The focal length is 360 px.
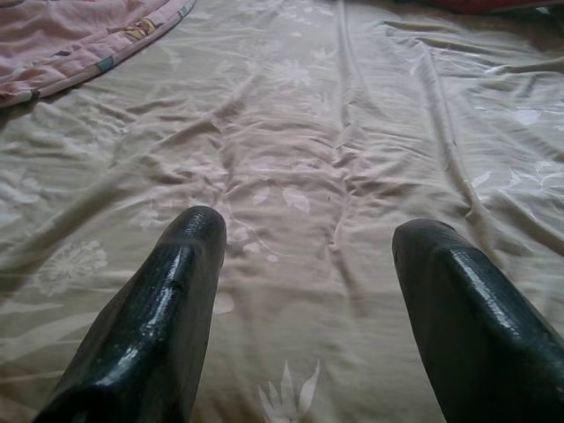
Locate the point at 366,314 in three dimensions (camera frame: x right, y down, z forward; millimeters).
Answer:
(72, 90, 306)

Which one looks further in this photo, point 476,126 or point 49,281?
point 476,126

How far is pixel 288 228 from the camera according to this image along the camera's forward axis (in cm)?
36.6

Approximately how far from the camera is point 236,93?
0.544m

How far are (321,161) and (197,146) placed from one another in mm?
157

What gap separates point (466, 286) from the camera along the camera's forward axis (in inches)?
2.55

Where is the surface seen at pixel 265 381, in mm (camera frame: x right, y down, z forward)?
(-13, 129, 266)

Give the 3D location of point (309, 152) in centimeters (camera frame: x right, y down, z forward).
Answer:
(3.4, -7.5, 45.6)

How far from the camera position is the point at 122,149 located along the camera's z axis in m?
0.439

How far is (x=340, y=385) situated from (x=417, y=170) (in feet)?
0.912

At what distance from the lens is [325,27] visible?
74.7 cm

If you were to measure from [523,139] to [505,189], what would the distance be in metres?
0.142

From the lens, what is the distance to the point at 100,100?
50.7 centimetres

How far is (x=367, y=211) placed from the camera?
38.9cm

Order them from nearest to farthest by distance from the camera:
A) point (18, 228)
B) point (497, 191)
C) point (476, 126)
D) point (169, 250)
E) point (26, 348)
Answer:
point (169, 250)
point (26, 348)
point (18, 228)
point (497, 191)
point (476, 126)

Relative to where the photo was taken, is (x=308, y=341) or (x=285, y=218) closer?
(x=308, y=341)

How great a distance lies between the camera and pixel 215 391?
0.262 metres

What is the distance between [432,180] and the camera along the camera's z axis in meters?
0.424

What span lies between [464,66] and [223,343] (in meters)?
0.658

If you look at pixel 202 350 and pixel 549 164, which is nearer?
pixel 202 350

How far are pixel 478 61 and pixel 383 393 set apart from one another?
2.183 feet

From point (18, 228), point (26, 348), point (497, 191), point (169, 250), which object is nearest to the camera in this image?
point (169, 250)

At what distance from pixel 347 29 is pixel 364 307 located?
2.110 ft
